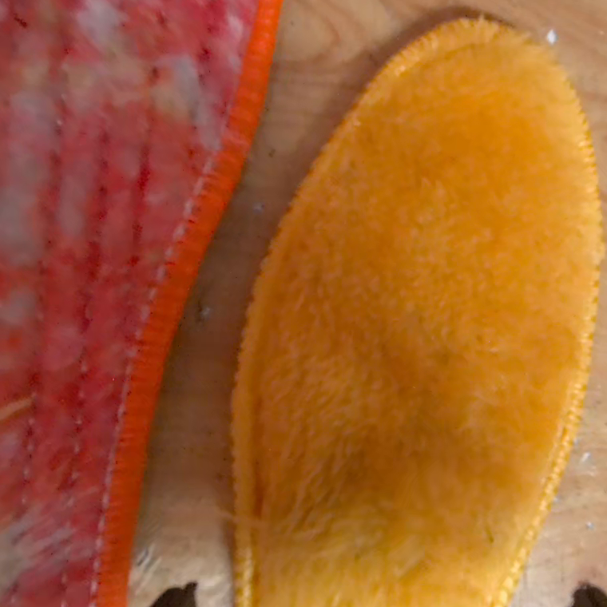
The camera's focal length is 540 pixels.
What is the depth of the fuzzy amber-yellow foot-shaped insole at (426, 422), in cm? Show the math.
Physical span ≈ 8.1 cm
Edge pixels: (235, 394), (568, 444)
Apparent span = √((568 - 235)² + (444 - 394)²) = 337 px
Distance = focal length · physical span / apparent span = 540 · 8.1 / 337 = 13.0 cm
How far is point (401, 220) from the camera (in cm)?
12.0
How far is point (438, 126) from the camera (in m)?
0.12
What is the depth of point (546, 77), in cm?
12.5
